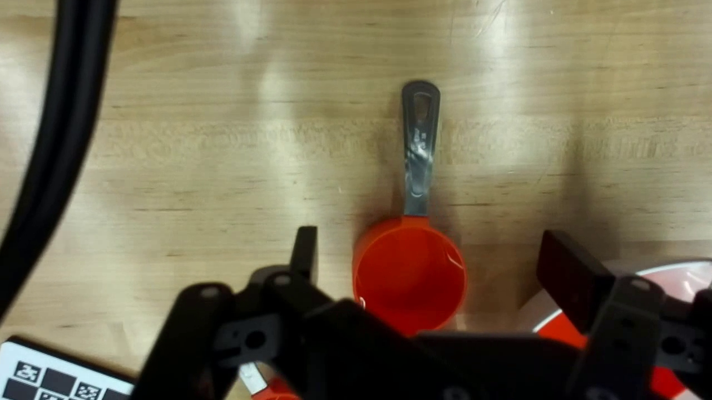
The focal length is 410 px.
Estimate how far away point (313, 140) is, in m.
0.226
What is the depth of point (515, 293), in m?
0.267
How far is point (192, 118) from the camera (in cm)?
22.0
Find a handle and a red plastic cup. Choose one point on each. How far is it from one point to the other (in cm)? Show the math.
Handle: at (421, 93), depth ≈ 21.6 cm
Red plastic cup: at (409, 264), depth ≈ 23.0 cm
Offset across the image ≈ 9.3 cm
Depth offset = 23.0 - 21.6 = 1.4 cm
Distance = sqrt(offset across the image^2 + depth offset^2) = sqrt(9.3^2 + 1.4^2) = 9.4 cm
